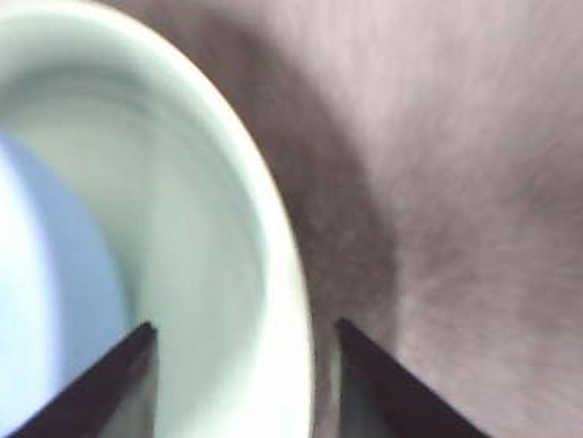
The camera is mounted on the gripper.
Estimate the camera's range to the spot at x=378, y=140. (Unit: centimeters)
17.8 centimeters.
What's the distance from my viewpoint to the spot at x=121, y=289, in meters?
0.206 meters.
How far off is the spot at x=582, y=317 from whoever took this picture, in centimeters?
15.6 centimeters.
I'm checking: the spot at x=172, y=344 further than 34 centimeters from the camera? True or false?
False.
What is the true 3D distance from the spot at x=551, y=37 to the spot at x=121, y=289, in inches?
5.1 inches.
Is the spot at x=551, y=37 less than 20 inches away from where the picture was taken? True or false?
True.
